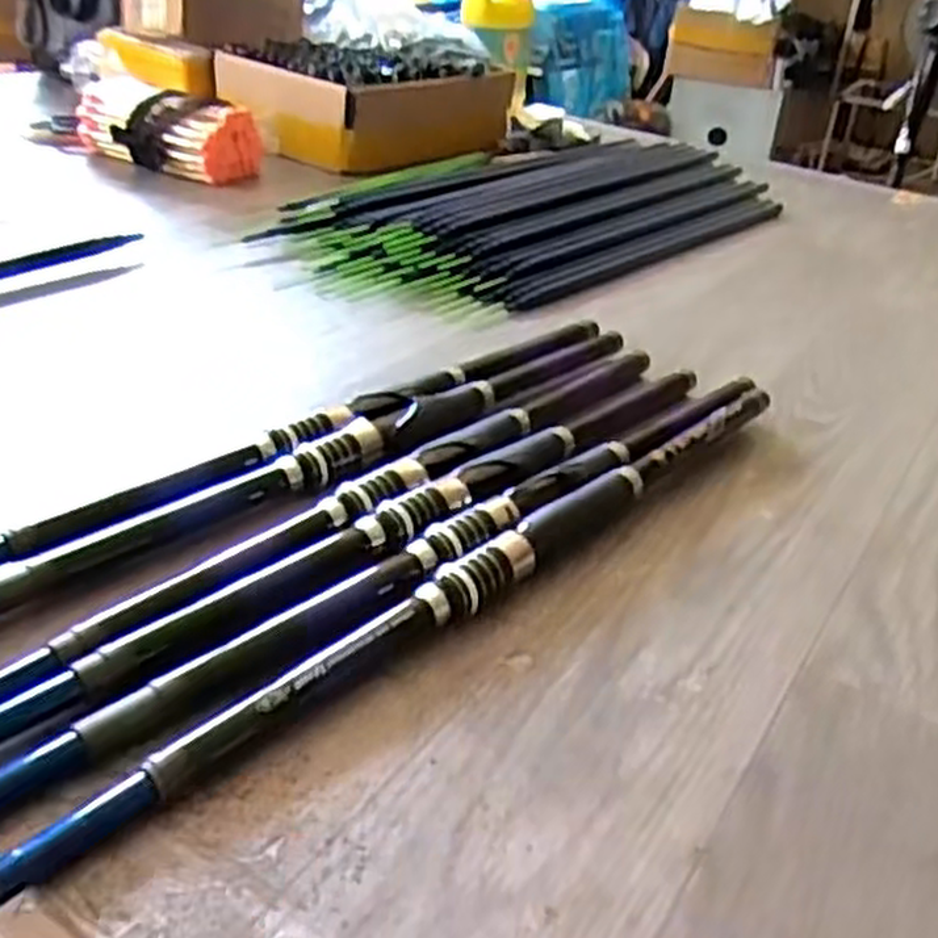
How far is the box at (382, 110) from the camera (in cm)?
140.3
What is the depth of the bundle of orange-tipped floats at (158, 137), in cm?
122.0
